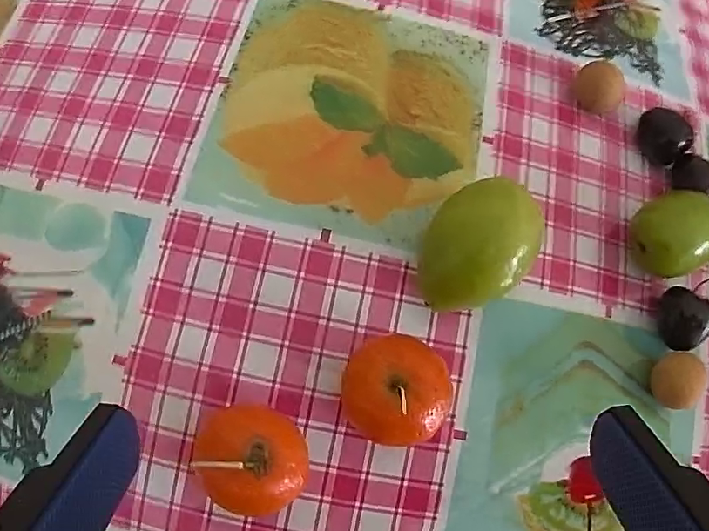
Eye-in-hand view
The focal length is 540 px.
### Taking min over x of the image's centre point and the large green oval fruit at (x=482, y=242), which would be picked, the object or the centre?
The centre.

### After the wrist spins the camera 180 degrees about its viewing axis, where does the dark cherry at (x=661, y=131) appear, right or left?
Left.

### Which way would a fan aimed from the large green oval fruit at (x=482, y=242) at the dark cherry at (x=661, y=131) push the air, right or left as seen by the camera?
Right.

